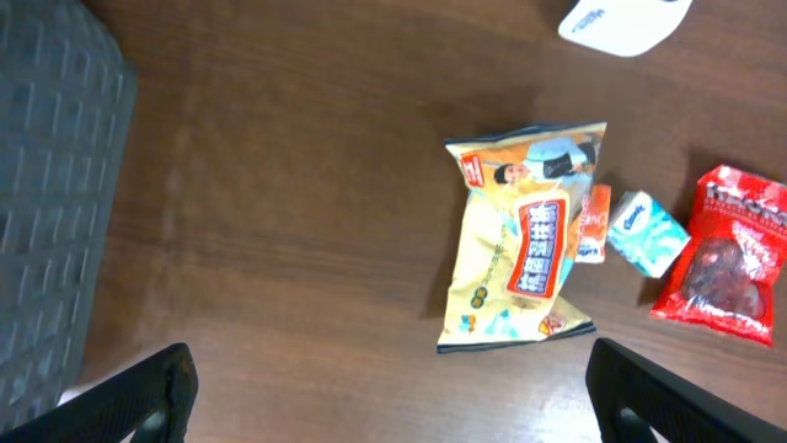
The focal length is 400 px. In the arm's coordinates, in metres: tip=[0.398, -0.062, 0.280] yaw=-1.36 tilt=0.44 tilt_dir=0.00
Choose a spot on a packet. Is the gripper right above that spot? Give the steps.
Packet: at (717, 295)
Where the gripper would land: (364, 249)
Error right in the image ≈ 0.342 m
Error up in the image ≈ -0.041 m
Image right, in the arm's axes = (cos(yaw), sin(yaw)) = (cos(-1.36), sin(-1.36)) = (0.209, -0.978)
Image up, in the arm's axes = (-sin(yaw), cos(yaw)) = (0.978, 0.209)
Move = error right × image right + error up × image up = 0.342 × (0.209, -0.978) + (-0.041) × (0.978, 0.209) = (0.031, -0.343) m
Target = tip + move = (0.398, -0.062) + (0.031, -0.343) = (0.429, -0.405) m
Distance to move = √(0.031² + (-0.343)²) = 0.344 m
Lined up (within 0.02 m)? 0.344 ≥ 0.02, so no
